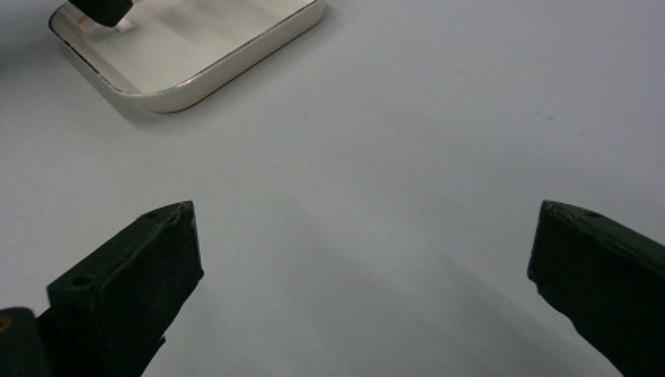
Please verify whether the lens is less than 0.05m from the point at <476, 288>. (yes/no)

No.

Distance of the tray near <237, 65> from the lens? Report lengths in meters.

About 0.189m.

